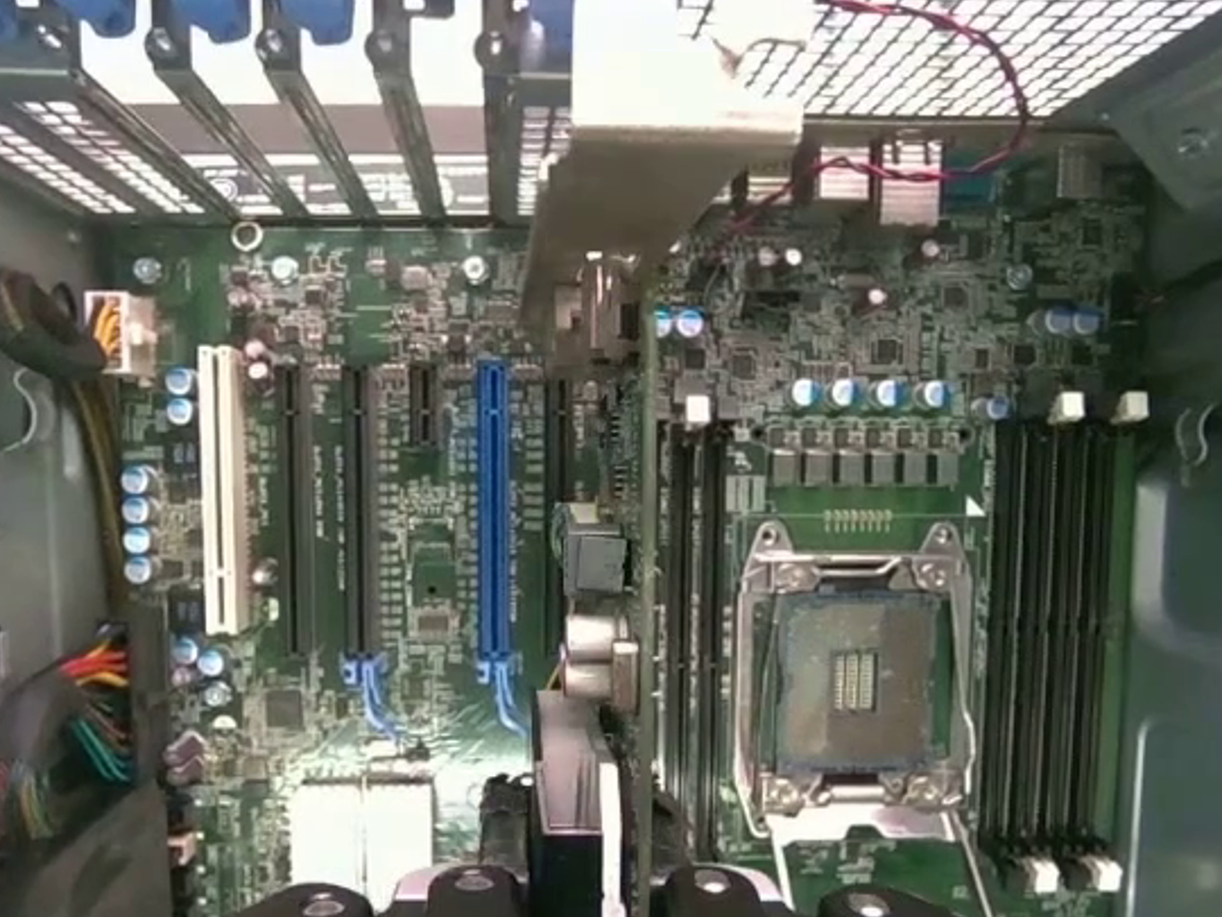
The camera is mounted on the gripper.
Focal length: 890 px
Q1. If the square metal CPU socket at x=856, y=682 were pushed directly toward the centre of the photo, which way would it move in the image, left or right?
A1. left

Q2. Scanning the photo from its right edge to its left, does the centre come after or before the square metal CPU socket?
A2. after

